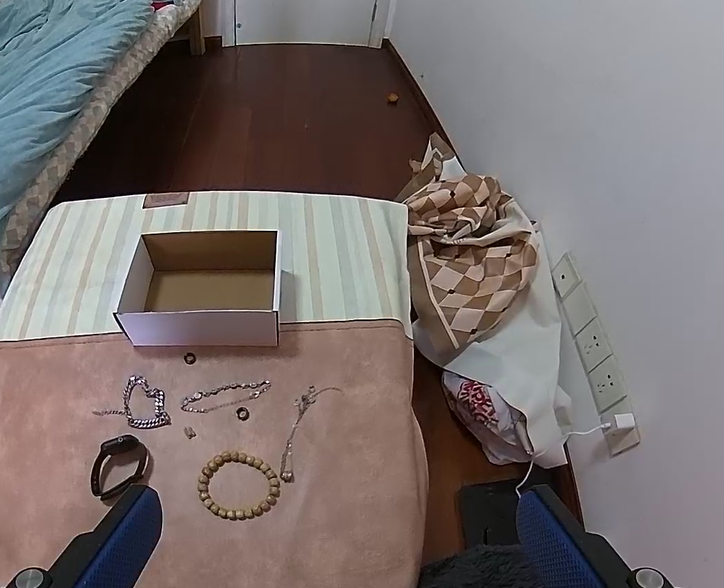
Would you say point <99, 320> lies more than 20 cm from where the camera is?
yes

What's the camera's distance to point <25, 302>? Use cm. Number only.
46.7

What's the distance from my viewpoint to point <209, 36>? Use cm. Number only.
208.6

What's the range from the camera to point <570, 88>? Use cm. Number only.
81.6

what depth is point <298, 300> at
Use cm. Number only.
52.8

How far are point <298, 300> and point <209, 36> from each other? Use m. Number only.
2.366

